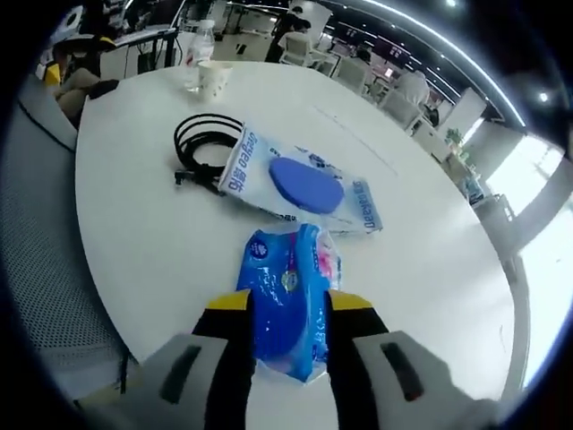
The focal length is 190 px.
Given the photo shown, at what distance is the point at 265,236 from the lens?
0.564ft

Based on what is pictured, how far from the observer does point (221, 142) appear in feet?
0.839

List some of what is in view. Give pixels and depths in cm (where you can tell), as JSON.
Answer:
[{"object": "wipes pouch", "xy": [300, 184], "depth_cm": 23.4}, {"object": "table", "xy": [143, 242], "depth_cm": 14.3}, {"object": "blue tissue pack", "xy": [291, 291], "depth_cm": 13.4}, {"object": "black cable coil", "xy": [202, 141]}]

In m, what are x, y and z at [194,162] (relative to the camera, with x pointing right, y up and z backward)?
(-0.113, 0.058, -0.201)

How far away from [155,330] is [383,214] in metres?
0.347

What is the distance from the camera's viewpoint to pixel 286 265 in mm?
147

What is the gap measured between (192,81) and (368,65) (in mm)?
2480

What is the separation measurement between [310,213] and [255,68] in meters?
0.675

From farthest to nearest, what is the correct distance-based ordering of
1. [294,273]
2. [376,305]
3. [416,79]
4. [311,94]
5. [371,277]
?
1. [416,79]
2. [311,94]
3. [371,277]
4. [376,305]
5. [294,273]

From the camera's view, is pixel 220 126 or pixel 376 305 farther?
pixel 220 126

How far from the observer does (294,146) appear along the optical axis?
0.271m

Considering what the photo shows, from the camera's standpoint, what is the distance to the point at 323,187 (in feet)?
0.819

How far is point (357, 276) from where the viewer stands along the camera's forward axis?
20.7 cm

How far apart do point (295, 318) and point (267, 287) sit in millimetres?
34

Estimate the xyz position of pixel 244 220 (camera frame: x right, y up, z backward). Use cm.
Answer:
(-4.8, -1.1, -20.0)

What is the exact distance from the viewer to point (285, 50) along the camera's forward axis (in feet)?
7.009

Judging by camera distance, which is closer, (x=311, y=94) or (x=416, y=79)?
(x=311, y=94)

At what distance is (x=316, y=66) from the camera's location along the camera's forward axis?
244.0 centimetres
